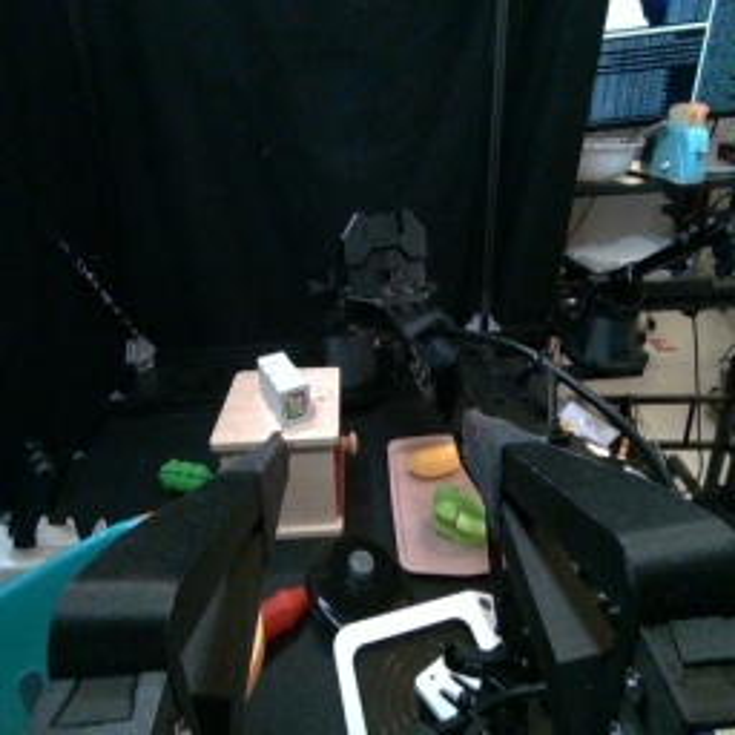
Prompt: how far is it point (205, 142) to point (348, 400)
Answer in millimetres. Leave out the unit.
Response: 459

Prompt: is point (311, 653) further away than 600 mm from cam
Reply YES or NO.
Response: NO

Prompt: Need depth of point (93, 489) from the camera. Answer in millimetres. Leave out the unit.
Response: 618

Prompt: Work out how much farther point (205, 142) lies from the camera than point (354, 710) does. Answer in millimetres. Leave out the unit.
Response: 476

Prompt: Tell me the distance from the viewpoint to point (414, 41). Answer in millimetres. Leave out the unit.
Response: 819

Prompt: How far away from the viewer does point (701, 144) sit (millimetres)? Leave out the unit.
Response: 940

Prompt: Distance of point (348, 400) from the lens (millimetres)? Leave out the unit.
Response: 744

